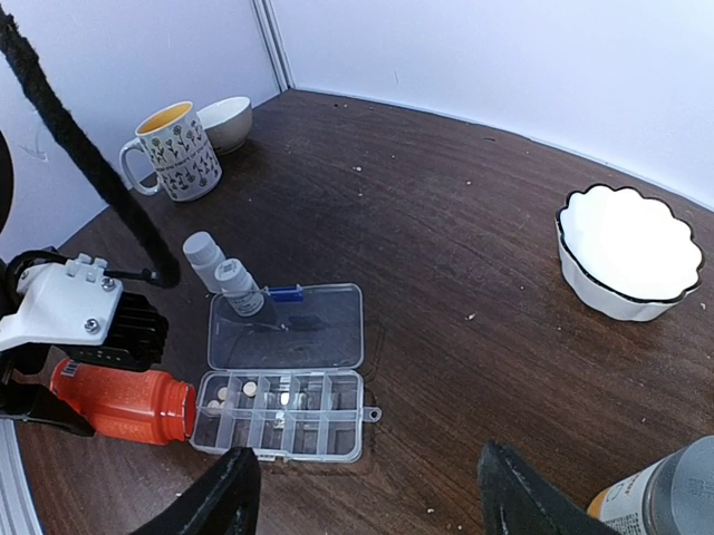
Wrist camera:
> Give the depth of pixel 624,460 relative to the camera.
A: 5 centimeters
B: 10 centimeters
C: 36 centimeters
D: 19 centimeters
D: 19 centimeters
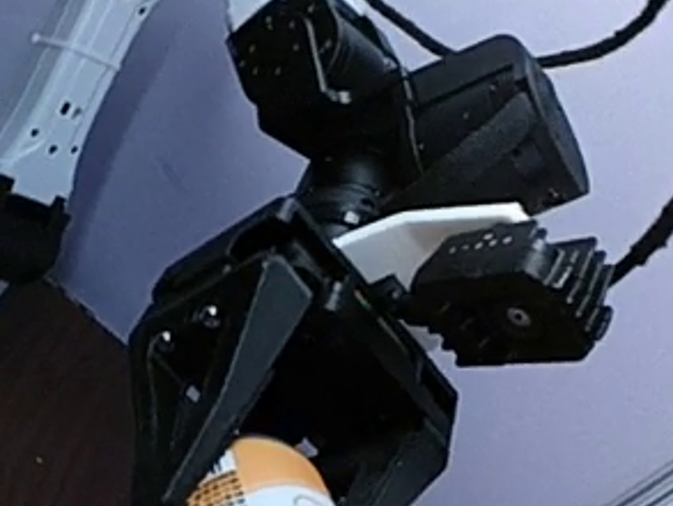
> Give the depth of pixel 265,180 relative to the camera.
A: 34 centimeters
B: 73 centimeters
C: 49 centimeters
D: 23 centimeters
B: 73 centimeters
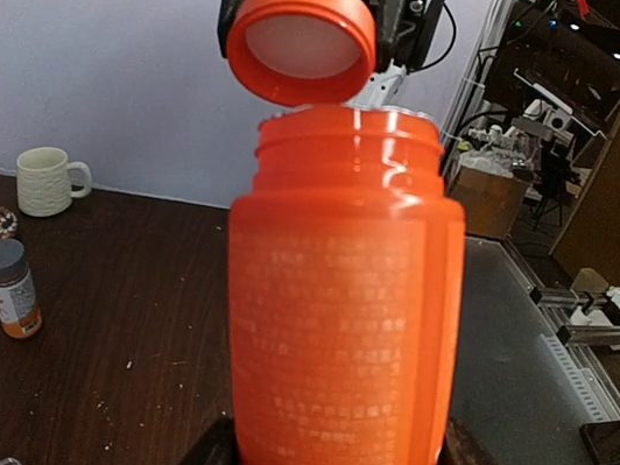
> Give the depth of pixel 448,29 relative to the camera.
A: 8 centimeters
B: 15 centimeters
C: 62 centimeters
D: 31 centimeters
C: 62 centimeters
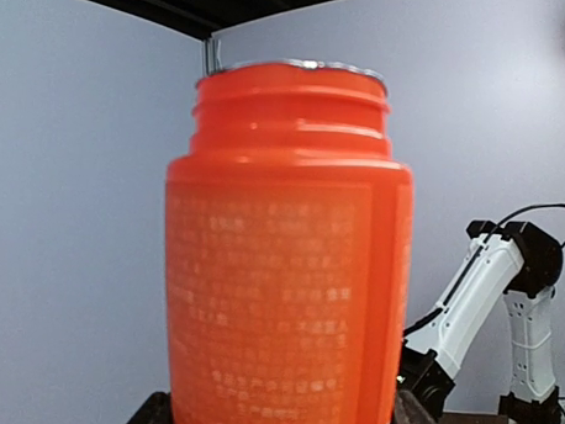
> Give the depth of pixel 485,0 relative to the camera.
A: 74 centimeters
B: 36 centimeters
A: 74 centimeters
